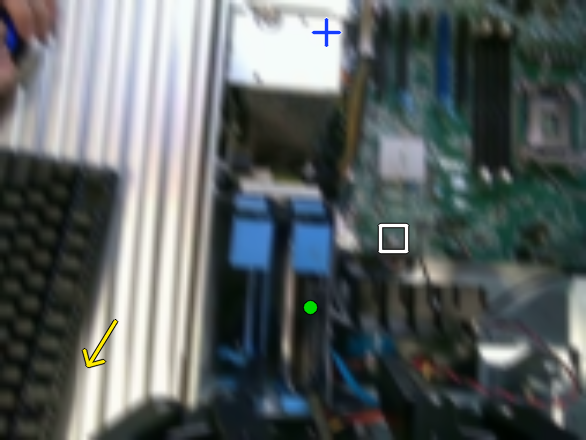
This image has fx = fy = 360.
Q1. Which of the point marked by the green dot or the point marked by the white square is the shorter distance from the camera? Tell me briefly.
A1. That's the point marked by the green dot.

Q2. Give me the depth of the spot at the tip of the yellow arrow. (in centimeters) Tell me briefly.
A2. Estimated at 33.2 cm.

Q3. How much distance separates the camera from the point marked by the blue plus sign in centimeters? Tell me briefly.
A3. 19.9 cm, roughly.

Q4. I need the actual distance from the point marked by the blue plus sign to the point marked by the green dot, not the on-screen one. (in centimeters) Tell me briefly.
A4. Straight line: 15.2 cm.

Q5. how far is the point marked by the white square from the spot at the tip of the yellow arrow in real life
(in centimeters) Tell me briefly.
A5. It comes to 30.8 cm.

